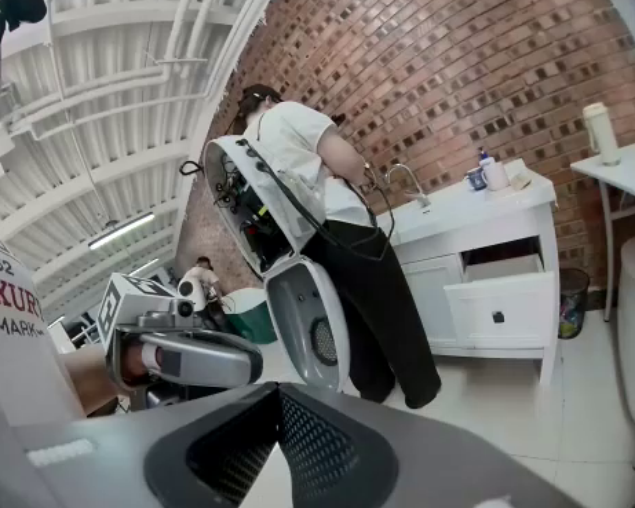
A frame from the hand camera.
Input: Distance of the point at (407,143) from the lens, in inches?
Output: 43.2 in
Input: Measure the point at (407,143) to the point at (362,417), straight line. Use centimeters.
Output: 133.1 cm
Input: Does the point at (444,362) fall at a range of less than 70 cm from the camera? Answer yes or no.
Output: no
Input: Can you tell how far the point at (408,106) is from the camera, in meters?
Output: 0.996 m
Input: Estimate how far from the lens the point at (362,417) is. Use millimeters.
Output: 59 mm
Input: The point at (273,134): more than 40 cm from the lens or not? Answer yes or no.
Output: yes
